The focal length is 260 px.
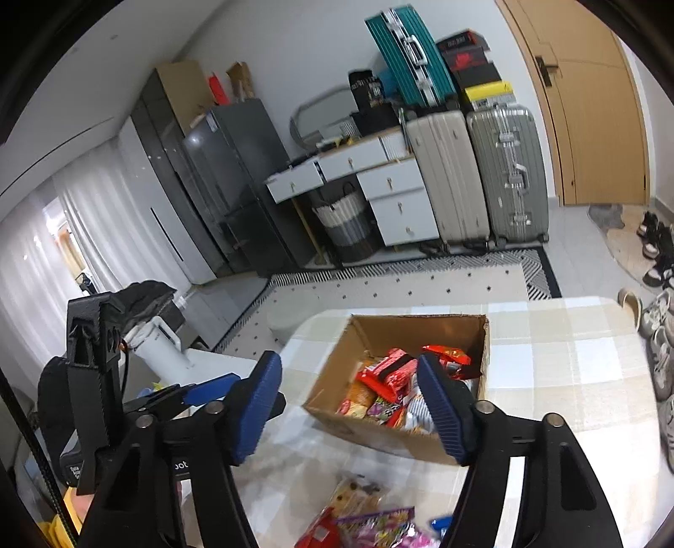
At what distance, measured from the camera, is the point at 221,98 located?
177.2cm

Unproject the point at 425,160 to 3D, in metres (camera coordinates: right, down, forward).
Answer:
(0.446, -0.772, 1.334)

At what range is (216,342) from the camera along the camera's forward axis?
2054 millimetres

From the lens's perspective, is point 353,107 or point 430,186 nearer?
point 430,186

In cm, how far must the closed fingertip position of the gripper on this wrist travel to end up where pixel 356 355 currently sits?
28.6

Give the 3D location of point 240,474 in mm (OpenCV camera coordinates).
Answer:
(-199, 333, 358)

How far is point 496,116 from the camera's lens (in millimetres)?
973

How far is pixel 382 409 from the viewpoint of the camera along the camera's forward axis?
33.2cm

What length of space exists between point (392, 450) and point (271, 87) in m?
2.801

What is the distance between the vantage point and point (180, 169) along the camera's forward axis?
221.3 cm

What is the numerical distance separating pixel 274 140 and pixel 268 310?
1647 millimetres

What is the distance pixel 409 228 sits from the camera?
1737 mm

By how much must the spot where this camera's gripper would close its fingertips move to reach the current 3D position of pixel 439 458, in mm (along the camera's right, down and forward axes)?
(112, 169, 130)

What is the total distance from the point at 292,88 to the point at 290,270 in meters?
1.801

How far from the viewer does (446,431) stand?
0.260 feet

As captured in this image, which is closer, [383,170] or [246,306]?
[383,170]

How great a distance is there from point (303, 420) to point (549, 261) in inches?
59.06

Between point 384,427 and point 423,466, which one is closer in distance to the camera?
point 384,427

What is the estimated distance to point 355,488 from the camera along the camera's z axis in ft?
0.958

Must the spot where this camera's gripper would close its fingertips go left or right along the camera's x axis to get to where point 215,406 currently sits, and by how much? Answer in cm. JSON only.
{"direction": "left", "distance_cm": 4.7}

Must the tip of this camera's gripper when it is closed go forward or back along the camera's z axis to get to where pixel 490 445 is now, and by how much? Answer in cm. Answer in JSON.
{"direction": "back", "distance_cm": 7.1}

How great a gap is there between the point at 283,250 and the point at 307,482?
7.218 feet

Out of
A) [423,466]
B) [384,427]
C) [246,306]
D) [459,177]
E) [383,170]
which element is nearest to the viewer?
[384,427]

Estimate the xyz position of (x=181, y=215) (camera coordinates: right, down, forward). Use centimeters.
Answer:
(-218.7, -100.7, 274.8)

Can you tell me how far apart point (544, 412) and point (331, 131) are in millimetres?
2377

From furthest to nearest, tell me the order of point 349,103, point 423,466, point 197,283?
point 197,283, point 349,103, point 423,466

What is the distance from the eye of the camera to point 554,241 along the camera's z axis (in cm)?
128.6
